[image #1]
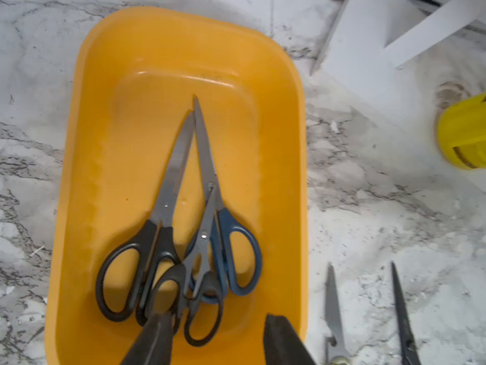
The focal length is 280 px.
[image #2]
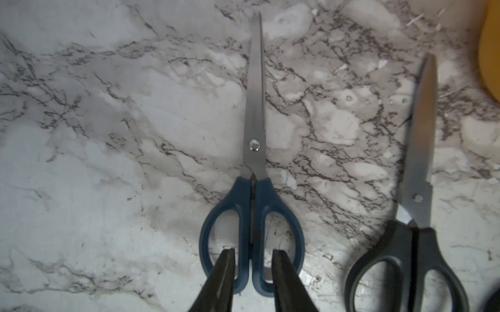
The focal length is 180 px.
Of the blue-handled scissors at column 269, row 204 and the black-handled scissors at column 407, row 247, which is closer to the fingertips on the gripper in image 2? The blue-handled scissors
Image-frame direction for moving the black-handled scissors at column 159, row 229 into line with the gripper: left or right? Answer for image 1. Right
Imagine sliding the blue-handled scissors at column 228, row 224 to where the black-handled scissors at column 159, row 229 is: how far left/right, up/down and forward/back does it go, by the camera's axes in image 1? 2.3 inches left, 0.1 inches down and 0.4 inches back
